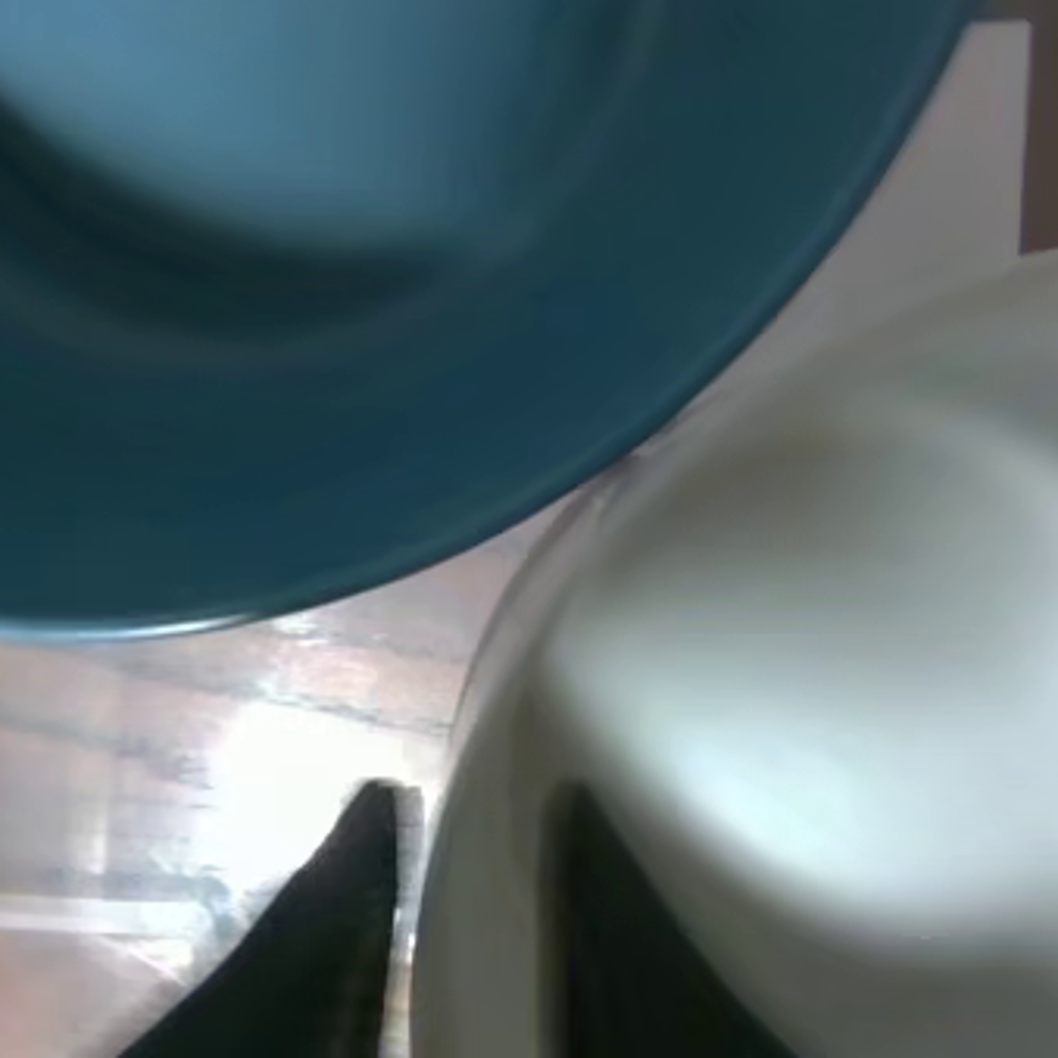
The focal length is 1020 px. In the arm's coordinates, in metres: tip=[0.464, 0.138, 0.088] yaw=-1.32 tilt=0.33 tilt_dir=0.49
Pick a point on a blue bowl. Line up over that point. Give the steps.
Blue bowl: at (1, 413)
Spot straight below the gripper: (513, 622)
Error right in the picture ≈ -0.060 m
Error up in the picture ≈ 0.041 m
Picture right, in the arm's axes = (cos(yaw), sin(yaw)) = (cos(-1.32), sin(-1.32)) = (0.248, -0.969)
Picture up, in the arm's axes = (-sin(yaw), cos(yaw)) = (0.969, 0.248)
Move = error right × picture right + error up × picture up = -0.060 × (0.248, -0.969) + 0.041 × (0.969, 0.248) = (0.025, 0.068) m
Goal = tip + move = (0.464, 0.138) + (0.025, 0.068) = (0.489, 0.206) m
Distance to move = √(0.025² + 0.068²) = 0.072 m
Lined up already (within 0.02 m)? 0.072 ≥ 0.02, so no
